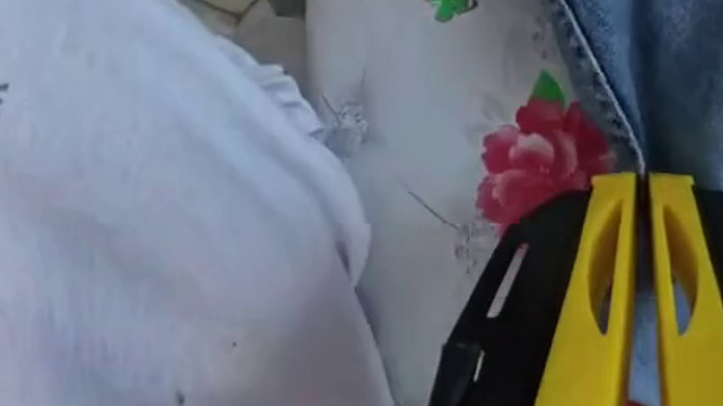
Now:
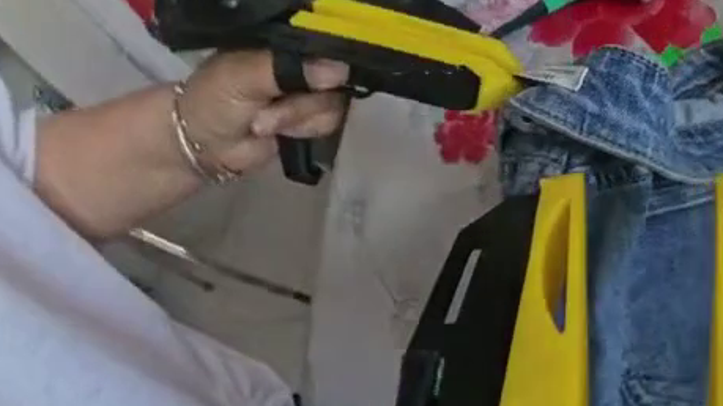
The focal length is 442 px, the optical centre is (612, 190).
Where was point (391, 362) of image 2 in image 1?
out of view
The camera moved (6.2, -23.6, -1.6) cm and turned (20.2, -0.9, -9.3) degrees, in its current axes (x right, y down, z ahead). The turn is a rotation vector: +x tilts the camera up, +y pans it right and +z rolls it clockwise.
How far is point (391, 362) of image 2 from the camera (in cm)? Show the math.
In image 1: out of view, so can't triangulate
Depth ≈ 38.9 cm
